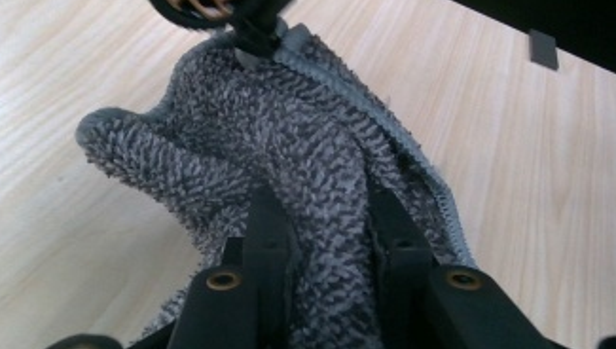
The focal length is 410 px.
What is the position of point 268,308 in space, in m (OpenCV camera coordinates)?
(-0.007, 0.024, 0.074)

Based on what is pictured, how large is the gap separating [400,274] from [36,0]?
0.251 metres

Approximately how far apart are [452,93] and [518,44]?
0.109 meters

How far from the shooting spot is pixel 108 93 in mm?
195

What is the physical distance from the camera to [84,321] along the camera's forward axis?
13.2 centimetres

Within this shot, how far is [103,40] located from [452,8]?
0.869 feet

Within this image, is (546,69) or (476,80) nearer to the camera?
(476,80)

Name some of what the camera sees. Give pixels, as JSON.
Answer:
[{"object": "grey woven cloth", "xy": [277, 152]}]

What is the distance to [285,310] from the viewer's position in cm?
7.5

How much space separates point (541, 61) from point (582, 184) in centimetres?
11.9

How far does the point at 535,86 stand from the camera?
0.301 m

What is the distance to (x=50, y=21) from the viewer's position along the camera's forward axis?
0.214 meters

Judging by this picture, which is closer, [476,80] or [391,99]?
[391,99]

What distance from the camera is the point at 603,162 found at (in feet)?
0.873

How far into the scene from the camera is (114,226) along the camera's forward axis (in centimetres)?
15.5

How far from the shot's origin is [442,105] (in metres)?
0.259

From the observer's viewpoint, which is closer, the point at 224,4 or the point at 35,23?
the point at 224,4

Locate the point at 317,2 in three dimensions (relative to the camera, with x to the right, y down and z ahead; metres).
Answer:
(0.006, -0.121, 0.295)
